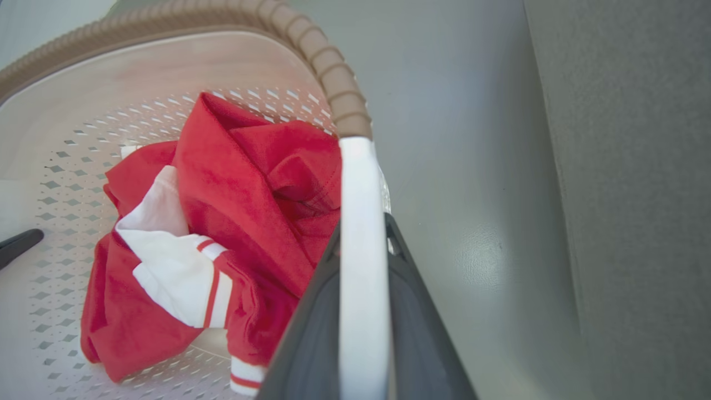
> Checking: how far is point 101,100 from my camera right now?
It's 17.0 cm away.
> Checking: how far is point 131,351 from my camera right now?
It's 18.3 cm away.
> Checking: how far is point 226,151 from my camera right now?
It's 15.9 cm away.
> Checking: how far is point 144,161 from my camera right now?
It's 20.0 cm away.
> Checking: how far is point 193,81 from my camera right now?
It's 15.9 cm away.
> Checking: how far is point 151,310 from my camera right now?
It's 19.4 cm away.
